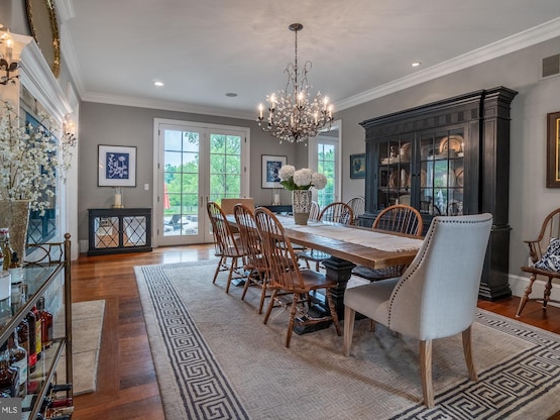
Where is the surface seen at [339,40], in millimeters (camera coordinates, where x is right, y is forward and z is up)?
(605, 3316, 1719)

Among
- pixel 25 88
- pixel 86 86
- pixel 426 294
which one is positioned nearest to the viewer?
pixel 426 294

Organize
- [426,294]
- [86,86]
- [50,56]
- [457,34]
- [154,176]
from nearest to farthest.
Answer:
[426,294] < [50,56] < [457,34] < [86,86] < [154,176]

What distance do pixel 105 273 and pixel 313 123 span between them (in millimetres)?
3118

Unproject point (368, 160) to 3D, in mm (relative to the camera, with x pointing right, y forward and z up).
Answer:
(1235, 4541, 695)

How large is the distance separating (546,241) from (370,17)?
266cm

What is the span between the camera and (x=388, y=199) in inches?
168

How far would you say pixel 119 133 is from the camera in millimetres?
5544

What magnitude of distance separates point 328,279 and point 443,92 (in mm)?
3044

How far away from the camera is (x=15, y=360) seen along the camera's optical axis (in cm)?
106

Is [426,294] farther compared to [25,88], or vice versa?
[25,88]

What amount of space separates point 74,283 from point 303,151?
15.8 ft

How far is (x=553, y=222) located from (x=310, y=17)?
116 inches

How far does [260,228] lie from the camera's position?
2.29 meters

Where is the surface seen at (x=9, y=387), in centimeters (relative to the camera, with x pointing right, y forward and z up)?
(-85, 102, -56)

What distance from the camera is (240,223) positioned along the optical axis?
269cm

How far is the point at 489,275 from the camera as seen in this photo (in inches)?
125

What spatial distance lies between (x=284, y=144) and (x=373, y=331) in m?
5.13

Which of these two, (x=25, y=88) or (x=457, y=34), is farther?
(x=457, y=34)

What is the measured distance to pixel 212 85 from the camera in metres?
4.80

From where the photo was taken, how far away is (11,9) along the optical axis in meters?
1.76

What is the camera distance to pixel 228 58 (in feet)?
12.4

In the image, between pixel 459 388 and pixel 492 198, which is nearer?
pixel 459 388
